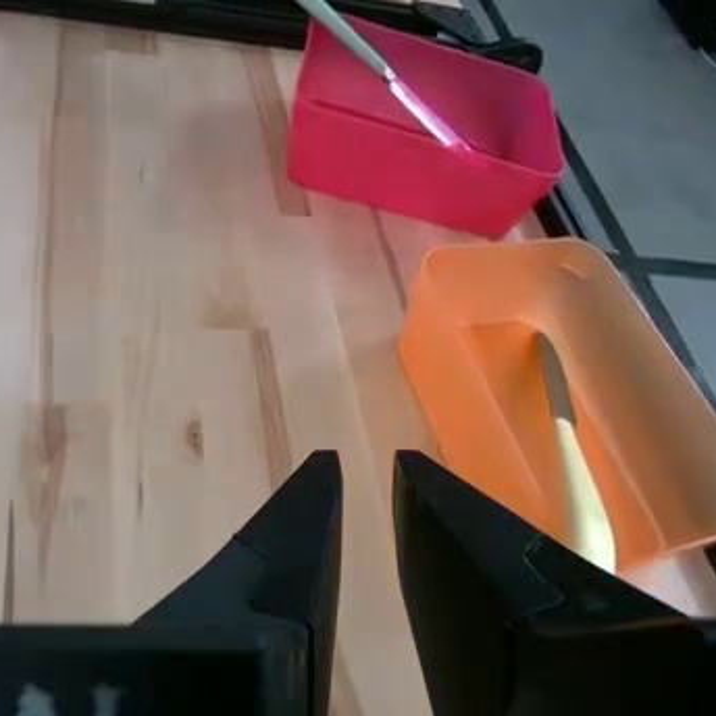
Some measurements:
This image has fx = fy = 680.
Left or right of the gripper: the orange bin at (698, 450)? right
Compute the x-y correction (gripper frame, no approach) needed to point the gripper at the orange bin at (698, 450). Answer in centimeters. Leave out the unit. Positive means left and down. [-18.8, 10.6]
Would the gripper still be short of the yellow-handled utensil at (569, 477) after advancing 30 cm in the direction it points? no
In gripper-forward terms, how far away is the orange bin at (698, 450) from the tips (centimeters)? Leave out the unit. 22.2
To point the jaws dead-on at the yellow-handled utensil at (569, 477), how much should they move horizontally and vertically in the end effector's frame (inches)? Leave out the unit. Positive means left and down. [-4.0, 3.7]
